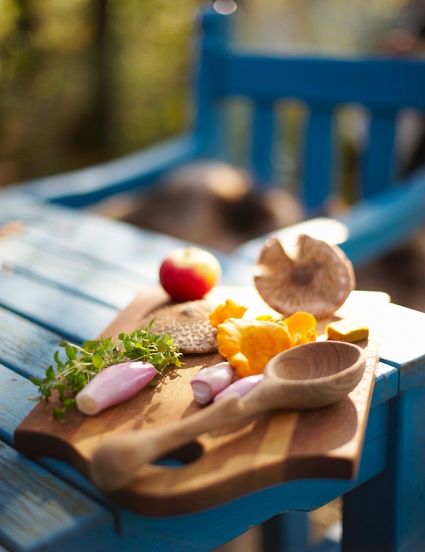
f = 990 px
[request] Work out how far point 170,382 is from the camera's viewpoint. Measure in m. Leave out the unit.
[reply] 0.857
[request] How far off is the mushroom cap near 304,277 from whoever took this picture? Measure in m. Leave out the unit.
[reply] 0.977
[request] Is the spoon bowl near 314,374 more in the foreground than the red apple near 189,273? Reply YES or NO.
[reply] YES
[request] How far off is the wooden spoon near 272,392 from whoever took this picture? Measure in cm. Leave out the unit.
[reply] 77.3
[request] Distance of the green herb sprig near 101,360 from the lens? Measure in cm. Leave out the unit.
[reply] 84.0
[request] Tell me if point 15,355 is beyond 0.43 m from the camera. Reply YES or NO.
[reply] YES
